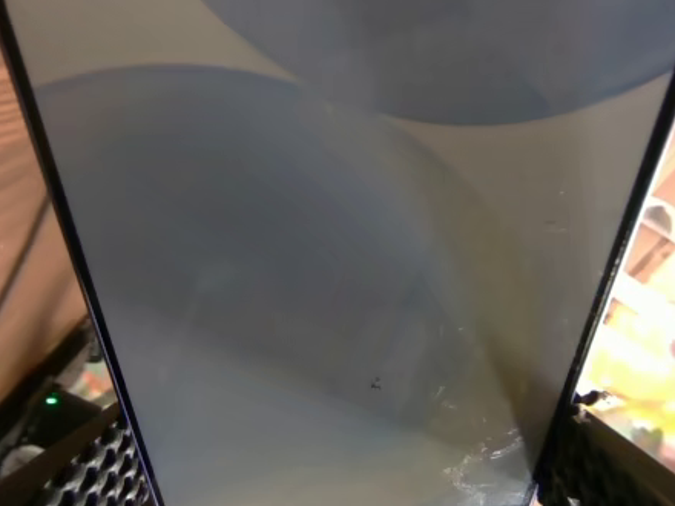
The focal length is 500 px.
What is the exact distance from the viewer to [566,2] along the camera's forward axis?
0.049 metres

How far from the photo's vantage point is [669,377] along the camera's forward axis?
3.498ft

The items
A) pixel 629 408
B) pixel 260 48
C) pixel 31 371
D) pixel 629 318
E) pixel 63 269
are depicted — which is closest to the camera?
pixel 260 48

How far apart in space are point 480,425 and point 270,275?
4.4cm

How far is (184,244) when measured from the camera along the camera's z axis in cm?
6.4

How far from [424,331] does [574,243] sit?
0.023 meters

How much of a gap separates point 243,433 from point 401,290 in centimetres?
3.8

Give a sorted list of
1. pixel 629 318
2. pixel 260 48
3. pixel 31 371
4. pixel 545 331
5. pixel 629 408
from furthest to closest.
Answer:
pixel 629 408 > pixel 629 318 > pixel 31 371 > pixel 545 331 > pixel 260 48

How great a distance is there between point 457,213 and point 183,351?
44mm

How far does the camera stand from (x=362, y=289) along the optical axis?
0.067 m

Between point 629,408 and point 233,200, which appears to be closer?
point 233,200

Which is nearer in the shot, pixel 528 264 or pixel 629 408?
pixel 528 264

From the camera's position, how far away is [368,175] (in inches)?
2.30

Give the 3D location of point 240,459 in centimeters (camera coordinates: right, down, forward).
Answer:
(-1.7, 3.6, 8.6)

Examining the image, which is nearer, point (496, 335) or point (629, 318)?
point (496, 335)

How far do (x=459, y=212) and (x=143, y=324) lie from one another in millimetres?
46

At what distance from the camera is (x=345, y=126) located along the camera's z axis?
2.17 inches

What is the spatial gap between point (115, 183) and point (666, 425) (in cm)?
134.6

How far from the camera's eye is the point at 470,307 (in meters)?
0.069

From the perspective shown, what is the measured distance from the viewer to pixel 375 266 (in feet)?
0.215

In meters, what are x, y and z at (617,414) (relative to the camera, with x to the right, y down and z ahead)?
(0.623, 0.360, 1.119)

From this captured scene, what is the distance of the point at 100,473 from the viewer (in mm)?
74

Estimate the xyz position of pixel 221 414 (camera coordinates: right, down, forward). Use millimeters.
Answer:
(-19, 26, 81)
